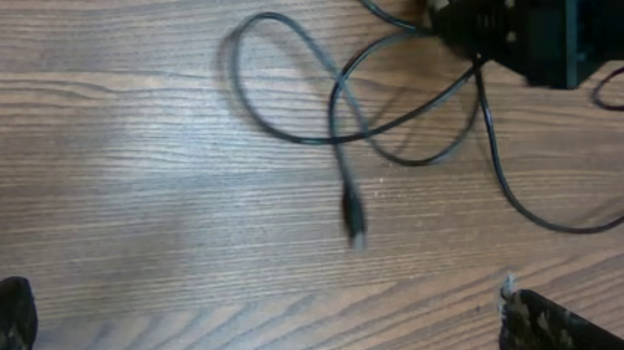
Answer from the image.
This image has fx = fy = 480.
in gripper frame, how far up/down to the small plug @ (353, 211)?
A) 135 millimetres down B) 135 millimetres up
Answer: A)
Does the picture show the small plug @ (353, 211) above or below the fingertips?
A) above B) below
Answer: A)
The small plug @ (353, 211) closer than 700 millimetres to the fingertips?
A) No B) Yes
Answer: B)
